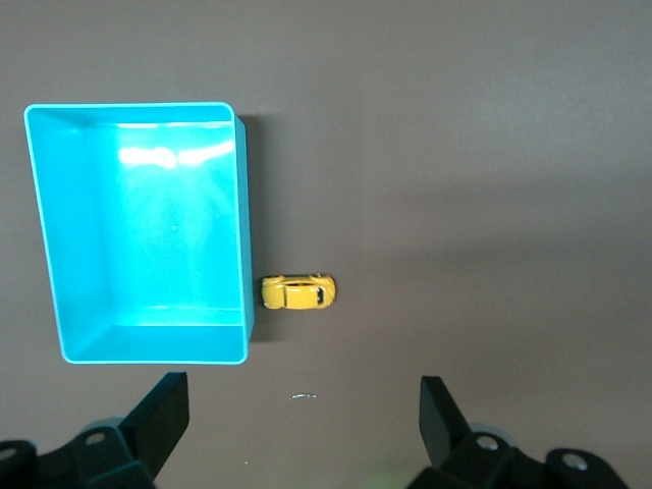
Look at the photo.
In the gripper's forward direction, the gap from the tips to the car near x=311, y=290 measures 39.3 centimeters.
